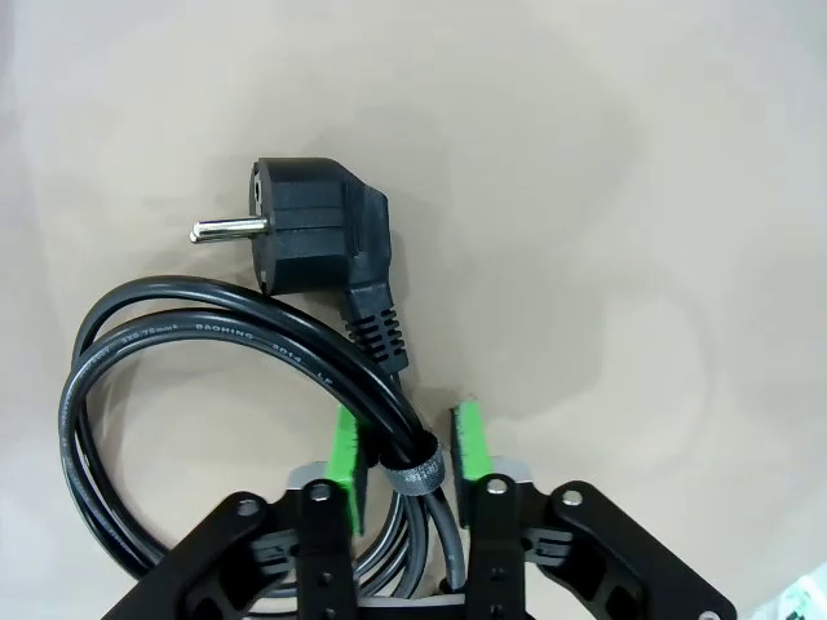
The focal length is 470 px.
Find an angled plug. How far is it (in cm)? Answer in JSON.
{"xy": [304, 233], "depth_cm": 11.2}
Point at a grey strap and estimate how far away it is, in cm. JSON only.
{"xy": [416, 469], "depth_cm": 12.9}
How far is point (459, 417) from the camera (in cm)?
14.1
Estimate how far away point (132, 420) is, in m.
0.153
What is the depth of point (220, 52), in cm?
12.8
